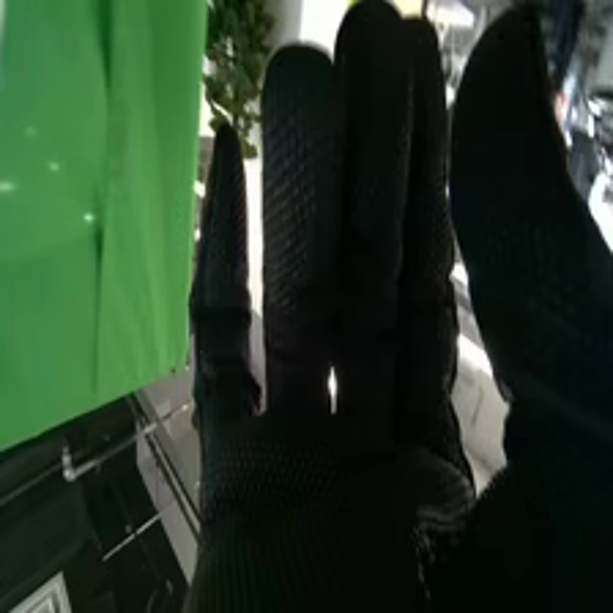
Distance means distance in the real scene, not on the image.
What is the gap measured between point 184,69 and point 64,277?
0.638 m

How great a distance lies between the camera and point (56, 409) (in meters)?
1.175

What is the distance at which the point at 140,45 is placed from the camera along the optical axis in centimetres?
113.6

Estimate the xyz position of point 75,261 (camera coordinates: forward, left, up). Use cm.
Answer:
(111.8, 85.4, 8.8)

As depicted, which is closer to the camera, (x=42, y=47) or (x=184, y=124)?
(x=42, y=47)

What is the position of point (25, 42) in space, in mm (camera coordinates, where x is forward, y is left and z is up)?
(906, 834, 434)

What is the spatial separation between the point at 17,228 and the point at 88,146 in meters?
0.254

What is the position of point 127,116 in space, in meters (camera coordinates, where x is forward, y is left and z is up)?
(1.145, 0.679, 0.395)

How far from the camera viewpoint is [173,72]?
4.077 ft

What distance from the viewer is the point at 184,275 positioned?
147.3cm

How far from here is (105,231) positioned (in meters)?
1.172

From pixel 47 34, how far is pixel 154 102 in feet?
1.087

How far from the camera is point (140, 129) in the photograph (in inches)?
46.77

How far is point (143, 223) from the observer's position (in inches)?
50.08

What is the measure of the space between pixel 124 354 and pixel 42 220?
43.7 centimetres

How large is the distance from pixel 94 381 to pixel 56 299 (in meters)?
0.256

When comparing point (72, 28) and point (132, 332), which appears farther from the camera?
point (132, 332)

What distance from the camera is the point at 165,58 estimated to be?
1.211m

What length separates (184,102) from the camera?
1.300 metres

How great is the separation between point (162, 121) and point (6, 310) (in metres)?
0.630
